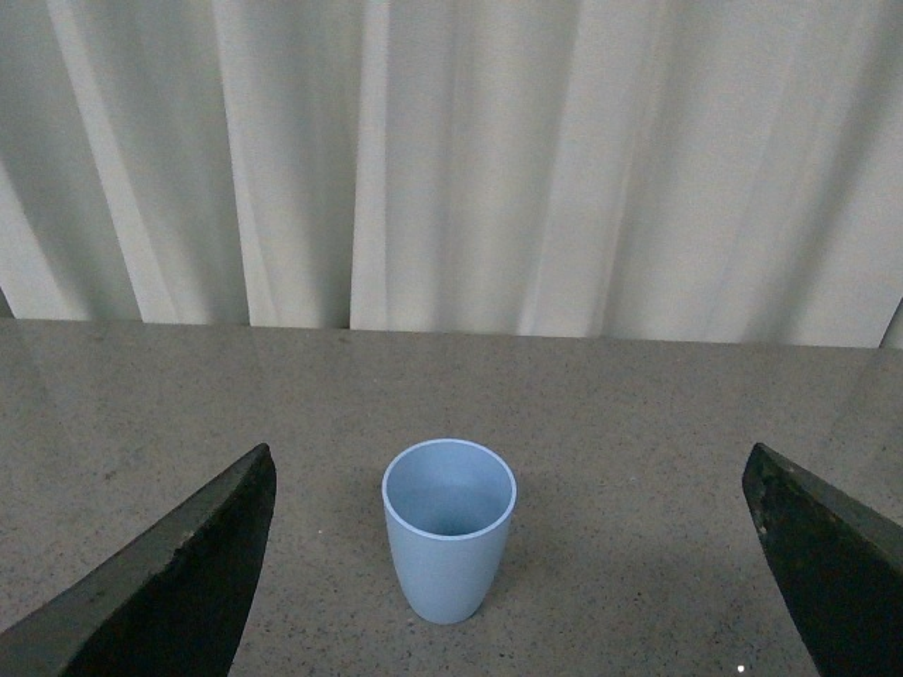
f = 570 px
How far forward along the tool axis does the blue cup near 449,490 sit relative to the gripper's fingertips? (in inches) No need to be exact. 8 in
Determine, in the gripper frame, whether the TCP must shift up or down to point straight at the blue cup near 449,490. down
